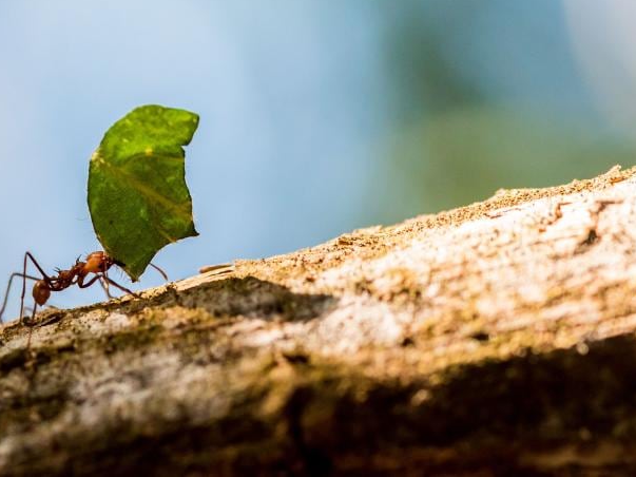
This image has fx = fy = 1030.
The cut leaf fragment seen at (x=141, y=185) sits three inches from the camera.
